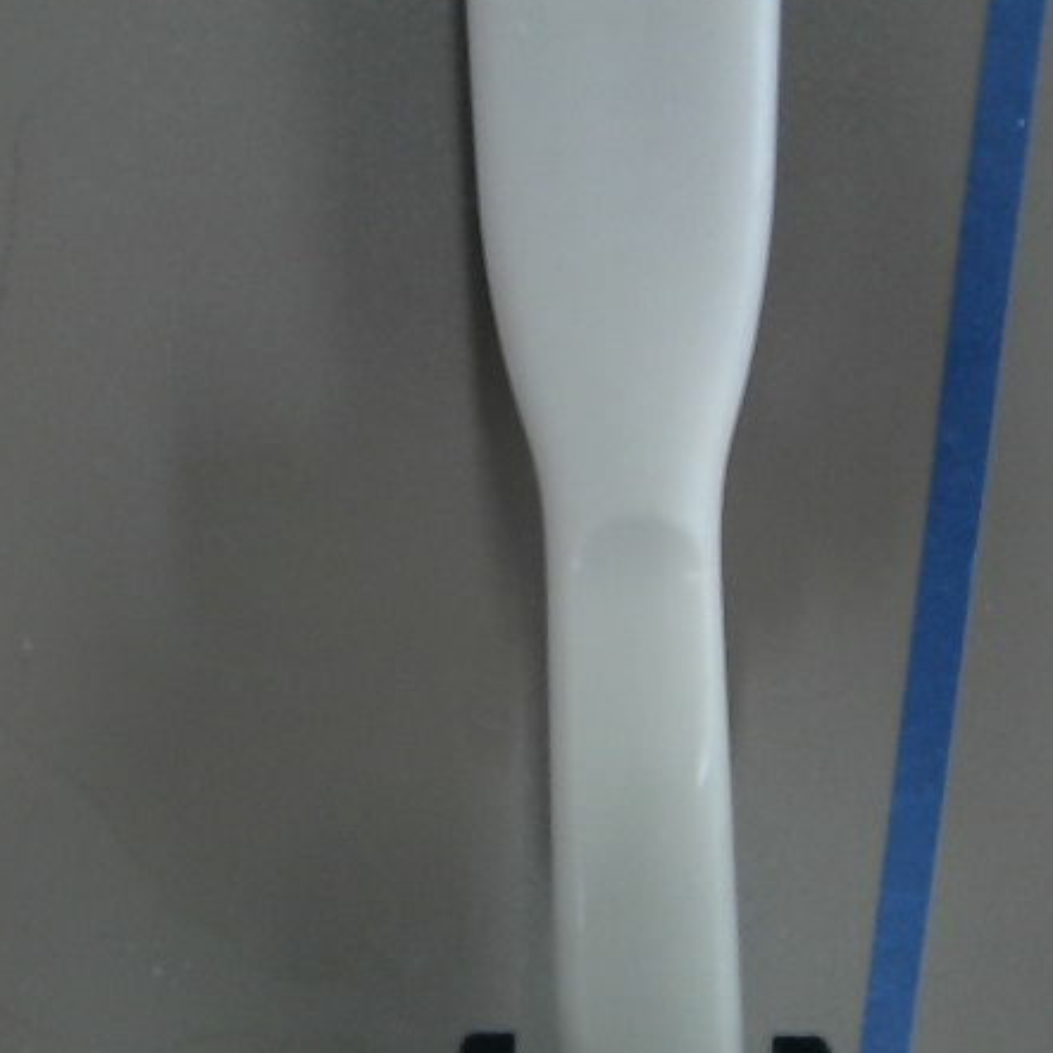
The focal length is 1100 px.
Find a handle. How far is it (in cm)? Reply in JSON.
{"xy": [646, 923], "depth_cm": 17.6}
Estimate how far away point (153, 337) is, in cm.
19.1
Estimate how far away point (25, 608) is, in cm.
19.9
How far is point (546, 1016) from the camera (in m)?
0.217
